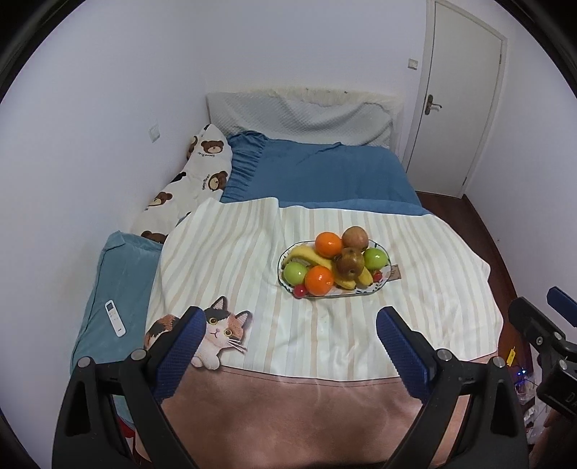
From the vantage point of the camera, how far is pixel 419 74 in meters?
1.125

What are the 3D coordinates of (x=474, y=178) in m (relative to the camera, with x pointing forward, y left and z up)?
(1.686, -1.985, 0.716)

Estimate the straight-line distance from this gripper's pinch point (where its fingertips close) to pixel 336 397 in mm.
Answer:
327

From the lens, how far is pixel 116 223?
0.785 m

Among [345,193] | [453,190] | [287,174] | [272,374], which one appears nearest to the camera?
[272,374]

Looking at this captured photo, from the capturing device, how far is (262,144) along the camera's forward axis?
60.94 inches

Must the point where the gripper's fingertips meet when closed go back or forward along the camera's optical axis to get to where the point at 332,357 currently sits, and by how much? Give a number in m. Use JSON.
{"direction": "forward", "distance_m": 0.255}

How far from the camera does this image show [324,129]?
5.133 feet

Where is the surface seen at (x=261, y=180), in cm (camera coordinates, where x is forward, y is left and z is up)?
(129.9, 17.5, 39.3)

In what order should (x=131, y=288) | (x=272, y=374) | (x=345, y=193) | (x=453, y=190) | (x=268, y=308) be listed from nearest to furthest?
(x=272, y=374) < (x=268, y=308) < (x=131, y=288) < (x=345, y=193) < (x=453, y=190)

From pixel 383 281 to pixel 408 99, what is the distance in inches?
66.40

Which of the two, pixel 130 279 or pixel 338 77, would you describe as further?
pixel 338 77

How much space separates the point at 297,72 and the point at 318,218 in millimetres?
1374

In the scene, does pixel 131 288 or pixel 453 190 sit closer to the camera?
pixel 131 288

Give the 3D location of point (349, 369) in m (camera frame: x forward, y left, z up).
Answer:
(0.367, -0.115, -0.241)

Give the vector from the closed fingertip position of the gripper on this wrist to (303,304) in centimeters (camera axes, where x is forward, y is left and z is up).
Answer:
(33.9, -2.9, -9.4)

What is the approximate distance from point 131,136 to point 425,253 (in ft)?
4.210

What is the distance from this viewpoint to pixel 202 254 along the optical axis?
54.4 centimetres

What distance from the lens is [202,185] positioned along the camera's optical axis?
3.932 ft

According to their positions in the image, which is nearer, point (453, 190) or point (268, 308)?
point (268, 308)

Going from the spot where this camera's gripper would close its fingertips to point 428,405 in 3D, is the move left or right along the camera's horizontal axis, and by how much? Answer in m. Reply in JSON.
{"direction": "right", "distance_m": 0.043}

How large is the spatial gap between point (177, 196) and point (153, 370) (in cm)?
122.0

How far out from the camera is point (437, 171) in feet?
5.844

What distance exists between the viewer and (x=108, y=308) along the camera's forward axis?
2.102ft

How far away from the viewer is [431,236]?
53.6 cm

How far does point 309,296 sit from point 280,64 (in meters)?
1.635

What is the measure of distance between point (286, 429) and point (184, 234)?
1.832 feet
